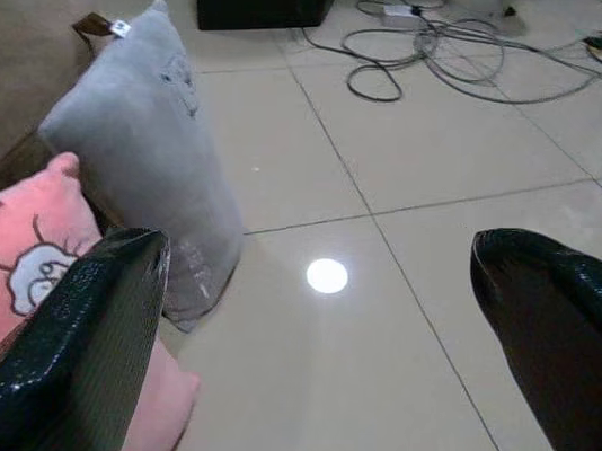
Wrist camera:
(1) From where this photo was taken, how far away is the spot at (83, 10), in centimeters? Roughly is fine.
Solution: About 58 cm
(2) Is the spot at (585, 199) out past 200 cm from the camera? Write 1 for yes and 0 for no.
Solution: 0
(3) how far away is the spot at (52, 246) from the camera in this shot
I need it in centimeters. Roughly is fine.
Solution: About 38 cm
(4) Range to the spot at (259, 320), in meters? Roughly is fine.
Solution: About 0.71 m
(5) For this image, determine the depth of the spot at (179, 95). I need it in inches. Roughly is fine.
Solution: About 22 in
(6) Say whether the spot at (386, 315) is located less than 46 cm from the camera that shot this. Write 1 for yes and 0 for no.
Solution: 0
